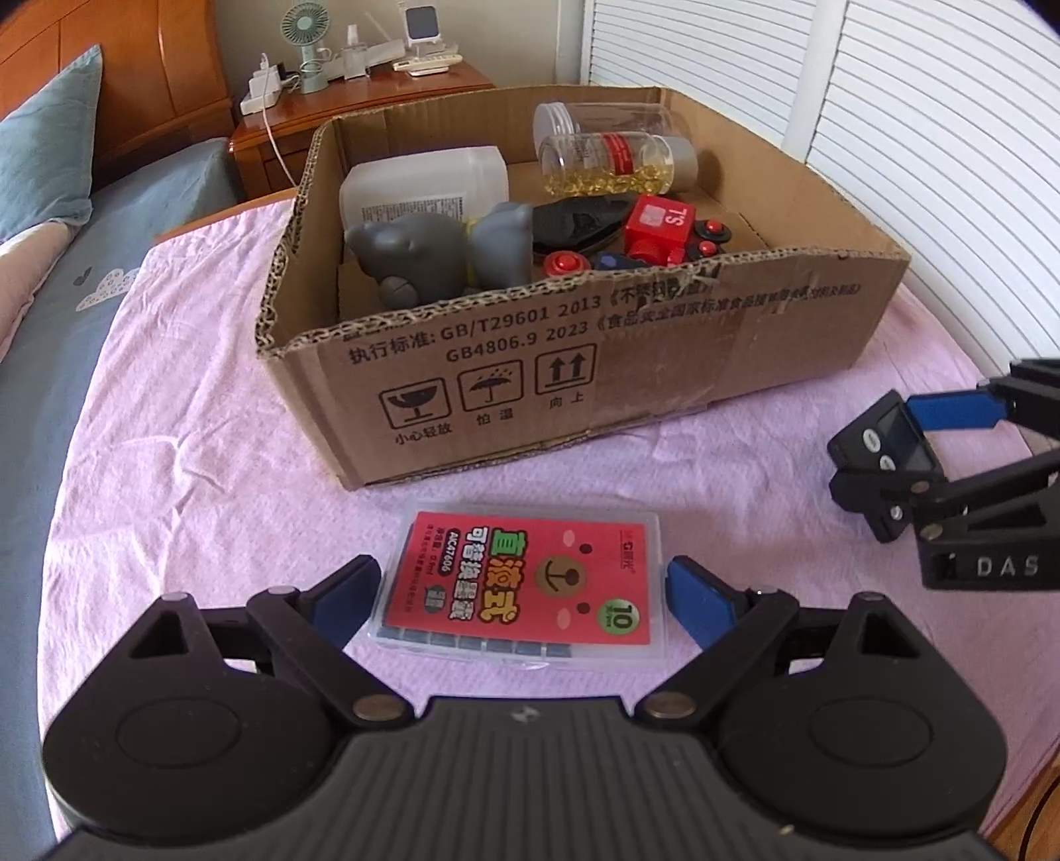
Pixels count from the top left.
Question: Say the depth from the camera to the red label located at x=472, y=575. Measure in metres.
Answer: 0.143

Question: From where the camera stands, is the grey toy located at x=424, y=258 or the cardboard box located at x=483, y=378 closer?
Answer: cardboard box

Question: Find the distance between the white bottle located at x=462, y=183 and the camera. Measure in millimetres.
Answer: 208

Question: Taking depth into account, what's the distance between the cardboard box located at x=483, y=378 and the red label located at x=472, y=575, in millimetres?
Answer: 59

